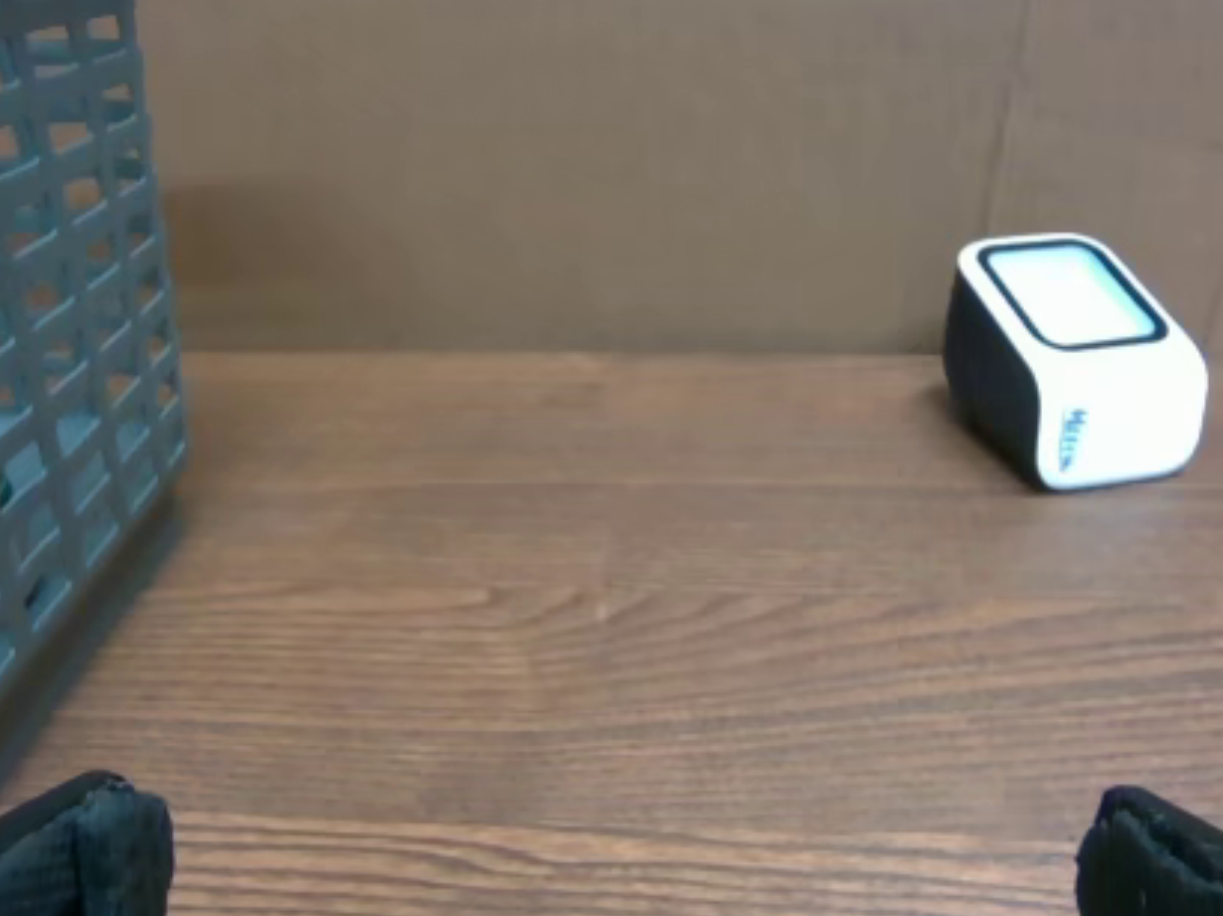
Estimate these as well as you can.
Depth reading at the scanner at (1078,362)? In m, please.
Depth: 0.445 metres.

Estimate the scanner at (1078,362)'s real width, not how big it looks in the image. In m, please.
About 0.123 metres across.

